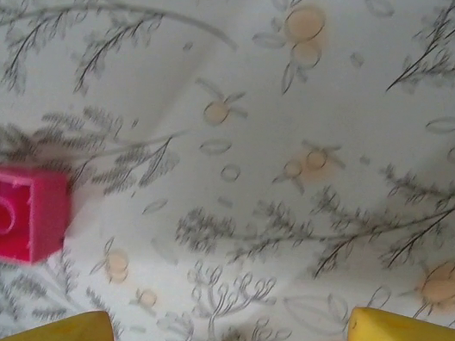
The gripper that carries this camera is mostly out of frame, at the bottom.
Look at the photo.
<question>What lateral offset do the fingertips have to make up to be aligned with the pink lego at (x=12, y=211)? Use centimetres. Answer in a sentence.</question>
<answer>Laterally, the pink lego at (x=12, y=211) lies away from the gripper tips by 7.8 centimeters left.</answer>
<question>Report the depth value at the pink lego at (x=12, y=211). Use centimetres. Answer in a sentence.</question>
<answer>From the look of it, the pink lego at (x=12, y=211) is 12.0 centimeters from the camera.</answer>
<question>Please report the up or down distance, in the wrist camera image, between the gripper's pointing line and the pink lego at (x=12, y=211). Use centimetres. Answer in a sentence.</question>
<answer>In the end effector's frame, the pink lego at (x=12, y=211)'s up/down displacement from the approach line is 1.7 centimeters up.</answer>
